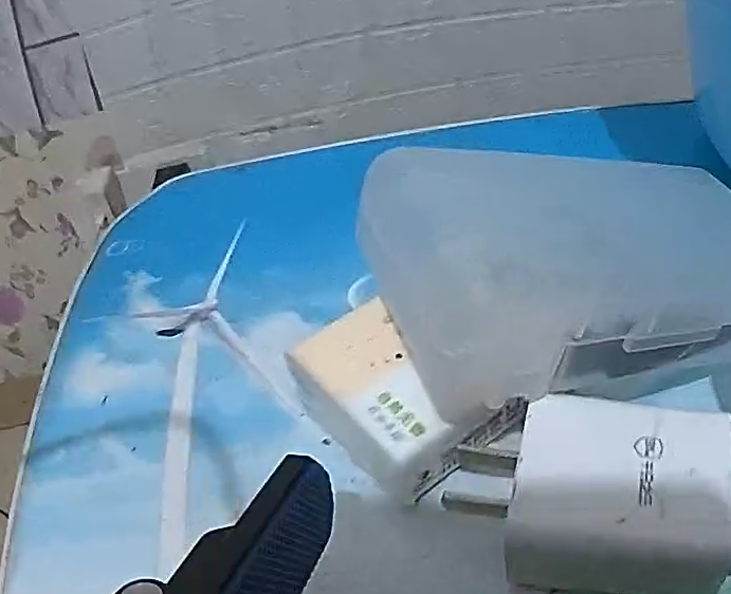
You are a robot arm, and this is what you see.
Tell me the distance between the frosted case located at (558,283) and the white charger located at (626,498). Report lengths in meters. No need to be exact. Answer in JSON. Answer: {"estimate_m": 0.04}
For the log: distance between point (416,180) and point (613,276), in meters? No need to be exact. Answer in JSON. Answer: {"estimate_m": 0.05}
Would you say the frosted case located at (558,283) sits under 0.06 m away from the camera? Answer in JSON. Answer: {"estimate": false}
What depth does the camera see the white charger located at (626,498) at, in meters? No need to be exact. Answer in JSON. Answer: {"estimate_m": 0.11}
